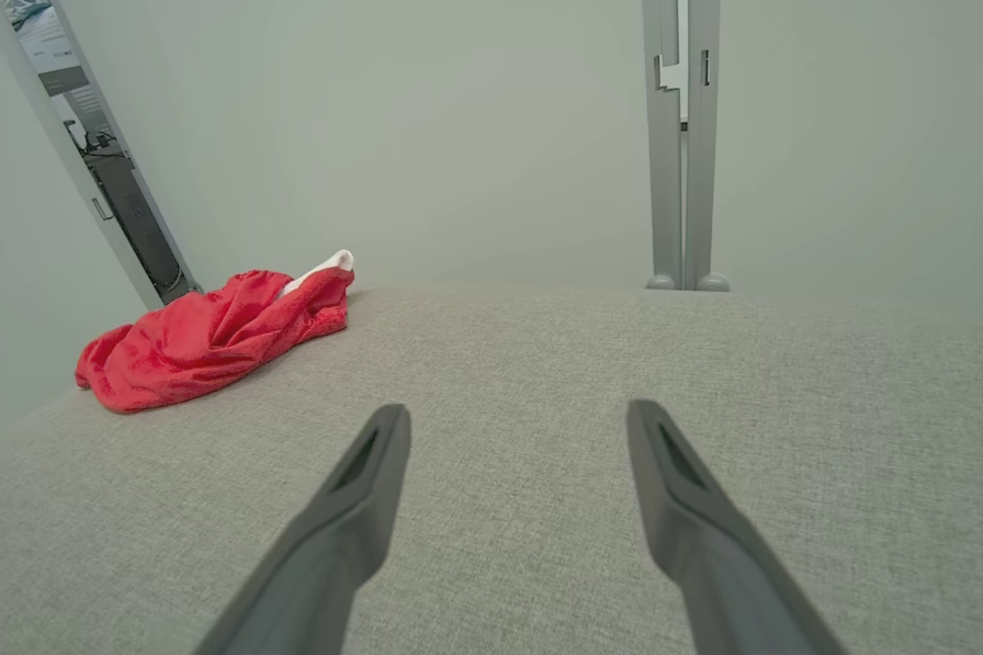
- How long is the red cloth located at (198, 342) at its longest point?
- about 9.0 inches
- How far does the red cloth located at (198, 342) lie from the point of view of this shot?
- about 15.4 inches
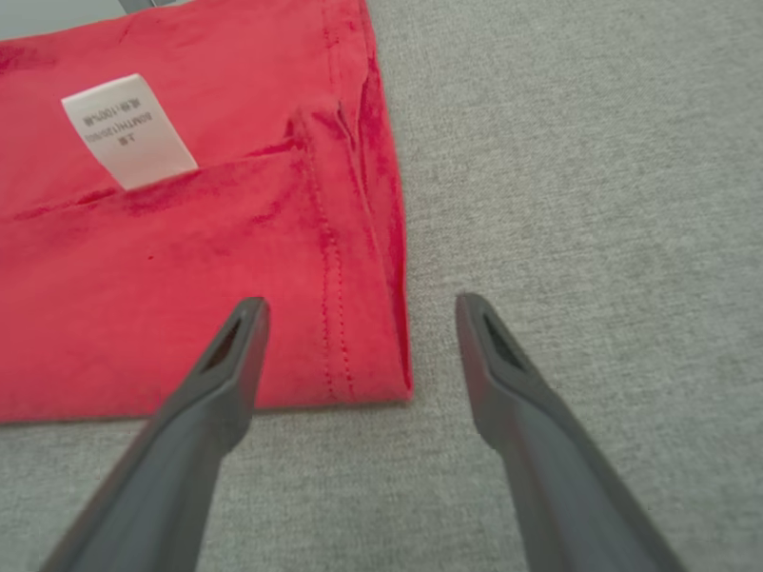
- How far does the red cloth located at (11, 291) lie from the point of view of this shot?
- about 6.3 inches
